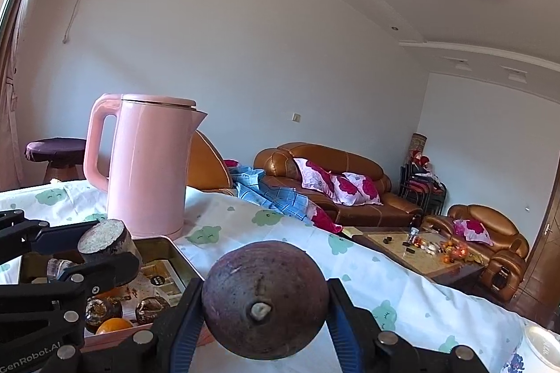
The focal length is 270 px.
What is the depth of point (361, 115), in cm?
333.2
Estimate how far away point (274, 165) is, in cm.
259.7
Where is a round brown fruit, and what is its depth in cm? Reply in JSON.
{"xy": [266, 293], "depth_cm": 8.8}
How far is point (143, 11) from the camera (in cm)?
175.1
